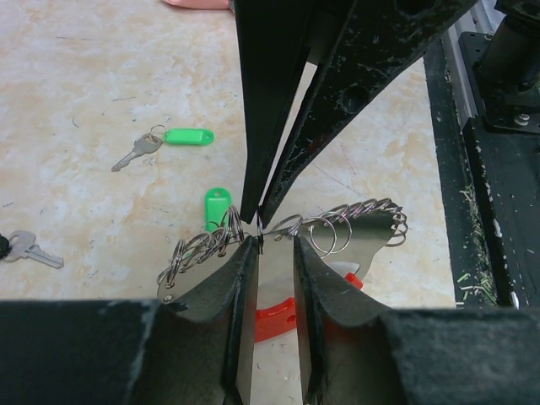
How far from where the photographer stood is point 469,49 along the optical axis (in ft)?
1.397

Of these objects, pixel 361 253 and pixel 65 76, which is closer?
pixel 361 253

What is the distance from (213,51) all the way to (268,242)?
0.335 metres

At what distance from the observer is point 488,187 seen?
30.0cm

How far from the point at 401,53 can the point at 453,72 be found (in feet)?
1.381

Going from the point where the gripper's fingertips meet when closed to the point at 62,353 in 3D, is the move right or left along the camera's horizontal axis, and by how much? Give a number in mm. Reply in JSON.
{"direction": "left", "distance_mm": 21}

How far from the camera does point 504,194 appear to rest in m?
0.295

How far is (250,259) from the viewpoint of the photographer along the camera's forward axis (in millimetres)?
116

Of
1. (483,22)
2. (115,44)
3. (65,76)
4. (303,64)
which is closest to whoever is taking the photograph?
(303,64)

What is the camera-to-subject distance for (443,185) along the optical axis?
322 mm

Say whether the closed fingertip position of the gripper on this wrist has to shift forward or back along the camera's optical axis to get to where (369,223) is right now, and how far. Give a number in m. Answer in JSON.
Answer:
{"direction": "forward", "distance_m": 0.030}

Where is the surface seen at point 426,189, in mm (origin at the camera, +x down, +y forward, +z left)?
(-12, 298, -138)

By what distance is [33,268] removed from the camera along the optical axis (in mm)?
238

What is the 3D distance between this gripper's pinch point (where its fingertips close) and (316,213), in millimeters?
134

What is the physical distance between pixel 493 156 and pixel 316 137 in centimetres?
29.6

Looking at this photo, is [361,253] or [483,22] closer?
[361,253]

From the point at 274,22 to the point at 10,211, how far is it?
288mm

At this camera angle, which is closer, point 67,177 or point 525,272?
point 525,272

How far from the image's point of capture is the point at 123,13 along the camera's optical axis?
18.34 inches

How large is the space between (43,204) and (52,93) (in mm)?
156

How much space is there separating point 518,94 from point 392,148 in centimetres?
18.0

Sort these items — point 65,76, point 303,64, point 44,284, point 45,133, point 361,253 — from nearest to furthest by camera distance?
point 303,64, point 361,253, point 44,284, point 45,133, point 65,76

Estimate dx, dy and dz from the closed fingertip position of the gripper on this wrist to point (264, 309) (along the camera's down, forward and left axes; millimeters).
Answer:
(42, 39, 7)

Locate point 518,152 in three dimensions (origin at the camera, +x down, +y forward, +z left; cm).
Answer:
(-5.1, 32.6, -24.4)

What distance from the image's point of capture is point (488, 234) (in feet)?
0.931

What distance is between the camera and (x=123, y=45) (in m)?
0.416

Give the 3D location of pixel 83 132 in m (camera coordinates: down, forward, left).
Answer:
(-0.070, 0.323, 0.188)
